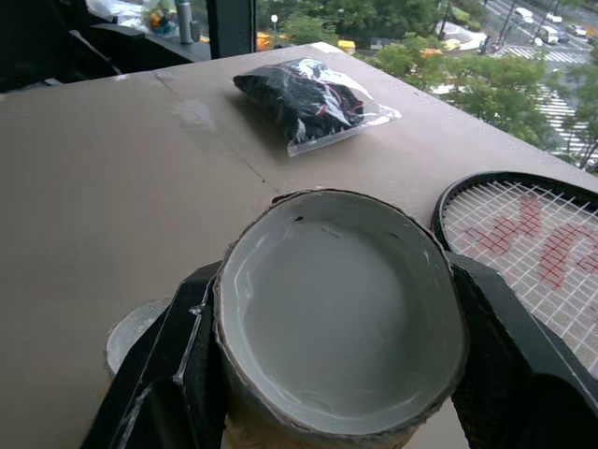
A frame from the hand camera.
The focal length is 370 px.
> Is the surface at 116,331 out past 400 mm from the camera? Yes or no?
no
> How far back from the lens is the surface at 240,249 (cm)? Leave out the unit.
8.1
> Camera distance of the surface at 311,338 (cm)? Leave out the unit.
7.6
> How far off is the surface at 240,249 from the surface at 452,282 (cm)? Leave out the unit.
4.6
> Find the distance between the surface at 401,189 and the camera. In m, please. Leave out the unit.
0.424
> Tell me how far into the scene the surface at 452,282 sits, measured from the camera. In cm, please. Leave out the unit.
7.7
